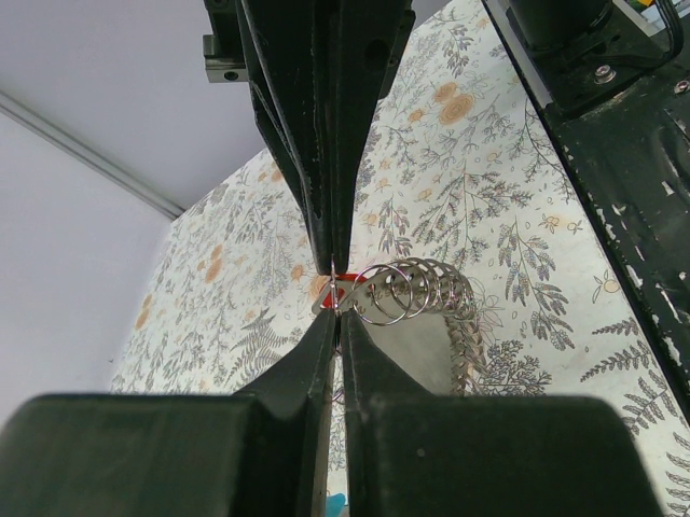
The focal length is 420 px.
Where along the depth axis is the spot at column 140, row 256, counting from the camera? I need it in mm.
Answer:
839 mm
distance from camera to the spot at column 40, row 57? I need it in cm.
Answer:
68.5 cm
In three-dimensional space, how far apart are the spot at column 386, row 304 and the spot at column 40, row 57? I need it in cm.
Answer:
82.4 cm
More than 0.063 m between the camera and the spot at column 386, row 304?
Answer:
yes
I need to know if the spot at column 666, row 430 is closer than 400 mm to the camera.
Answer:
yes
